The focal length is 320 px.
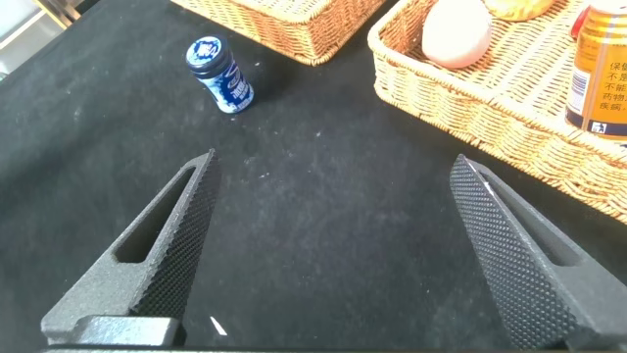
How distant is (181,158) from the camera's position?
1.270ft

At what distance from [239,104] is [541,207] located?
32.5 cm

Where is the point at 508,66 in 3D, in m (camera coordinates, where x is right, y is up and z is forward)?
(0.199, 0.114, 0.316)

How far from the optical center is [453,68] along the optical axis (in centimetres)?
32.4

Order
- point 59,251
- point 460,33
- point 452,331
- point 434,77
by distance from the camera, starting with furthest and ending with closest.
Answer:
1. point 59,251
2. point 460,33
3. point 434,77
4. point 452,331

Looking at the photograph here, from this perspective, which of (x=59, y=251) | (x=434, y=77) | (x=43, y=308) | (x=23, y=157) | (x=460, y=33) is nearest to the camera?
(x=434, y=77)

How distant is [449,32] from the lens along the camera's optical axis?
0.300 meters

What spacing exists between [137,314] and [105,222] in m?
0.367

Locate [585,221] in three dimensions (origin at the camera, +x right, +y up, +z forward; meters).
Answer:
(0.209, -0.031, 0.239)

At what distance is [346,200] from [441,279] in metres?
0.105

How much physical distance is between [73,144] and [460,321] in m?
0.532

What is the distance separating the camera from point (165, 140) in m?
0.410

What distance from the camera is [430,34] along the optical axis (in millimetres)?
311

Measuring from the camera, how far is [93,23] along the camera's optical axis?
627 millimetres

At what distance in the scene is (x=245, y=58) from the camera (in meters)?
0.444

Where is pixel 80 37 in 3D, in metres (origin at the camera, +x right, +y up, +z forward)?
(-0.447, 0.276, 0.612)

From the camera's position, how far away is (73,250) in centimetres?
36.7

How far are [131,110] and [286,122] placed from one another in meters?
0.251

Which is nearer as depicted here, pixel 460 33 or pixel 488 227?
pixel 488 227

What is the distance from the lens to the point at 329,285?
27.0 centimetres

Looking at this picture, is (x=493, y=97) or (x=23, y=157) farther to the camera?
(x=23, y=157)

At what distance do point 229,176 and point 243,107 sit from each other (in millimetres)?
96
